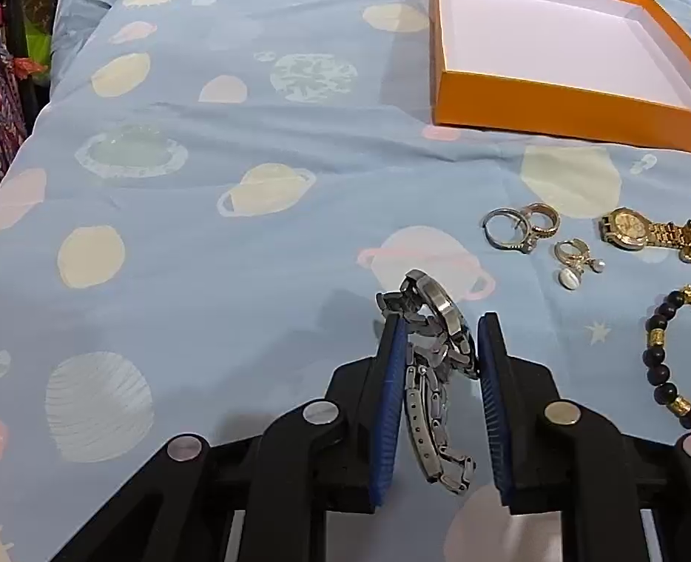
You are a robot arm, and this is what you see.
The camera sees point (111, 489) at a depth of 13.2 cm.
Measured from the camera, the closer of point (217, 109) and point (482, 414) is point (482, 414).
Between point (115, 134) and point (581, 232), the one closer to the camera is point (581, 232).
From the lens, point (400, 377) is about 9.7 cm away.
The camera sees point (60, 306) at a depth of 17.0 cm.
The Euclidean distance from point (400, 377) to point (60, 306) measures 15.4 cm.
